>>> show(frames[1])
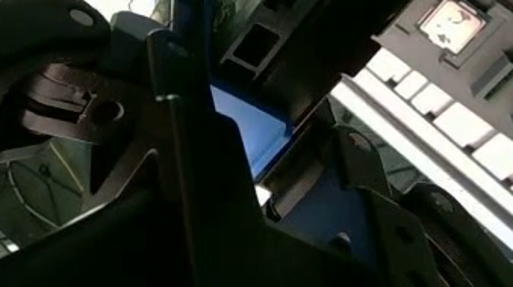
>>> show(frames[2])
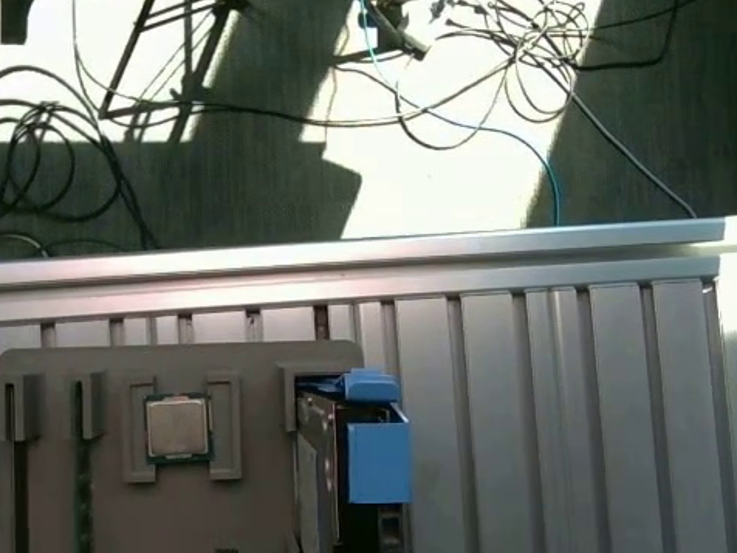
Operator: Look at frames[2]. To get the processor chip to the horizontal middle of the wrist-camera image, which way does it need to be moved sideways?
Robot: Right
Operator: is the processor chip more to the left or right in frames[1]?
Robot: Right
